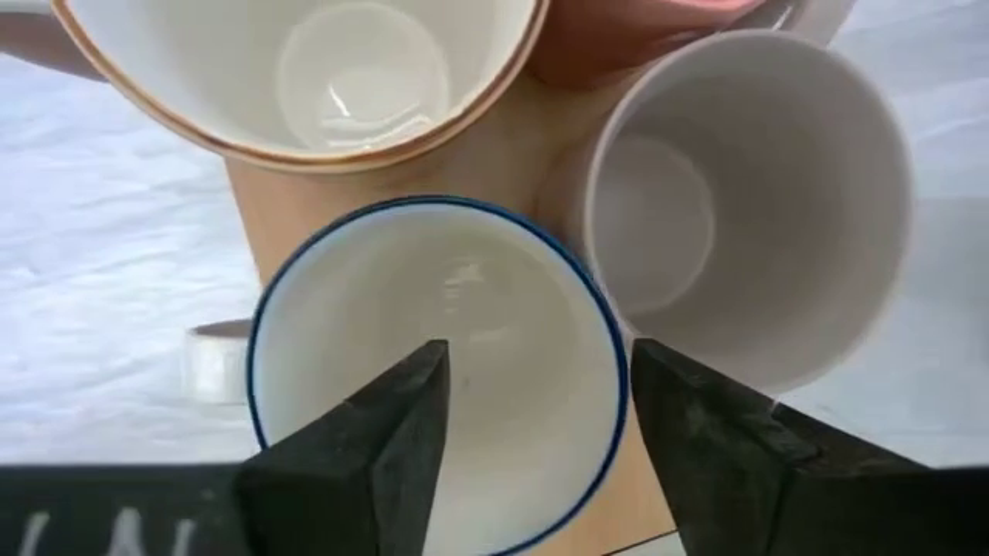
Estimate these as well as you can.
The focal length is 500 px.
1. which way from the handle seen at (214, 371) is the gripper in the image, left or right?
Right.
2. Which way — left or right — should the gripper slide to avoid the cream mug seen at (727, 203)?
Left.
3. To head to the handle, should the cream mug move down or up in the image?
Down.
